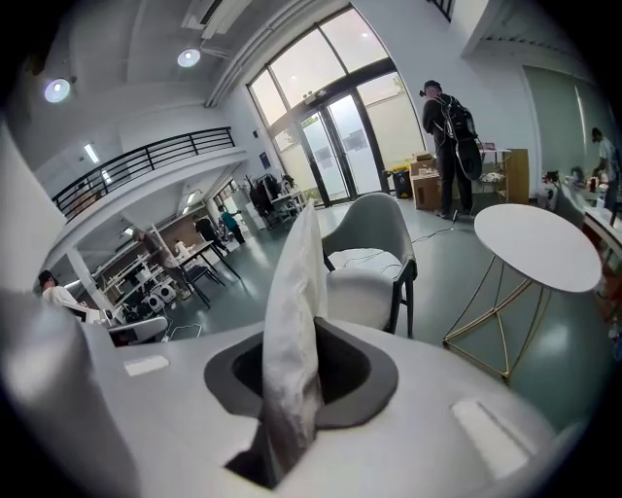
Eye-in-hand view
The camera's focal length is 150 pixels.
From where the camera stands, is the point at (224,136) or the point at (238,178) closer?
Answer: the point at (224,136)
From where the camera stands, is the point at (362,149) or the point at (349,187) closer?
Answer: the point at (362,149)
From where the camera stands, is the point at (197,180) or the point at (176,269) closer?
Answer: the point at (176,269)
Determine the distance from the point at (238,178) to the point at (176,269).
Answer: 4.37 metres
